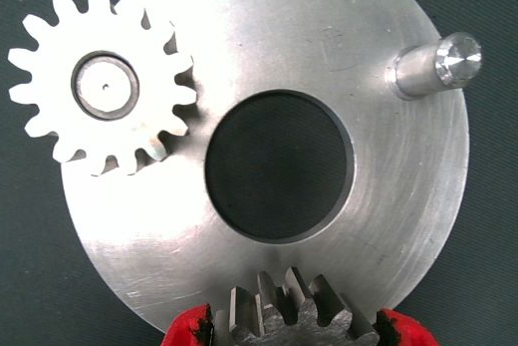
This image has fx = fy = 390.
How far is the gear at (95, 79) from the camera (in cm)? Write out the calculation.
Real span ≈ 3.9 cm
Opposite edges: (9, 54), (175, 104)
Span in pixels = sqrt((175 - 9)^2 + (104 - 54)^2) = 173 px
Depth = focal length * real span / span in pixels = 390 * 3.9 / 173 = 8.8 cm
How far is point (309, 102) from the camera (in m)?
0.13
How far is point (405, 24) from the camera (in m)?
0.13
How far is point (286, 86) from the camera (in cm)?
12.4
